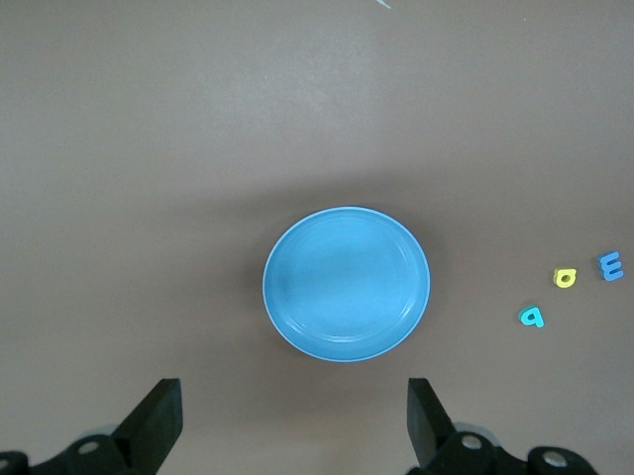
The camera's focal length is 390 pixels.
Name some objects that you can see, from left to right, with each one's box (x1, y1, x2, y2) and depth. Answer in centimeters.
blue plate: [263, 207, 430, 362], 47.3 cm
light blue letter: [518, 306, 544, 328], 49.5 cm
yellow letter: [553, 268, 577, 288], 48.3 cm

